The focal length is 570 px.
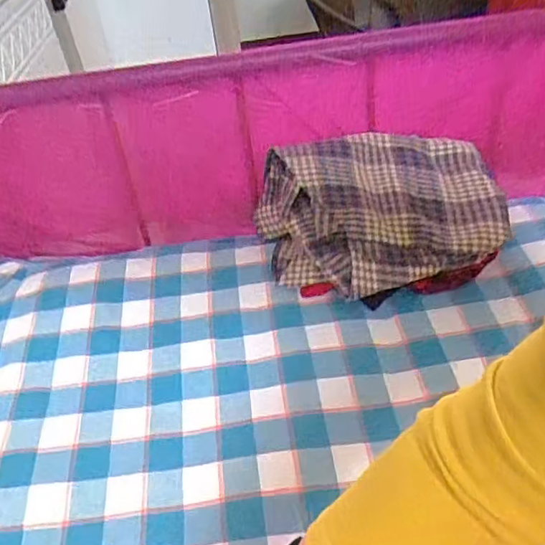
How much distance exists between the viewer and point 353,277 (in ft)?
2.564

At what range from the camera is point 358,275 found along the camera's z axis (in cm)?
78.0

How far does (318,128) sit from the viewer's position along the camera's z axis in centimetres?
99.0

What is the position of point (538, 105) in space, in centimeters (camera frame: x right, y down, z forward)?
(46.5, -29.2, 99.8)

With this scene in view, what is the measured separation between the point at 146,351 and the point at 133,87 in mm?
369

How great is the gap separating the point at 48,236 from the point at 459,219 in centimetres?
66.4

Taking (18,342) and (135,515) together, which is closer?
(135,515)

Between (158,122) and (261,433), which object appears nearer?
(261,433)

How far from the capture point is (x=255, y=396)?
720mm

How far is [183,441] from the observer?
678 millimetres

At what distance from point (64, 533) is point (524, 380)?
507mm

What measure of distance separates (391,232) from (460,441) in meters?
0.474

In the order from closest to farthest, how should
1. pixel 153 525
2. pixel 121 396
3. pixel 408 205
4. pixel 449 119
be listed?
1. pixel 153 525
2. pixel 121 396
3. pixel 408 205
4. pixel 449 119

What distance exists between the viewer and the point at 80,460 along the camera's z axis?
26.31 inches

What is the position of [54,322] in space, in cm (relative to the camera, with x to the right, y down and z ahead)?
(-31.0, 7.1, 81.2)

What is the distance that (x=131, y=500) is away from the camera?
62.8 cm

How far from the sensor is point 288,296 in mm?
820

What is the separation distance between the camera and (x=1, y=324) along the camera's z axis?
0.817 metres

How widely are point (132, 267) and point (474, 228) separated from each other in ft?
1.653

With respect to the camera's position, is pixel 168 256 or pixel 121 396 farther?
pixel 168 256

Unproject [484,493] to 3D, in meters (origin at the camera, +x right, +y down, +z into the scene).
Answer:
(0.123, 0.128, 0.331)

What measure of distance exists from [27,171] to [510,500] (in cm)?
83.3

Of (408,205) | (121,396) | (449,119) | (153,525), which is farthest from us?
(449,119)
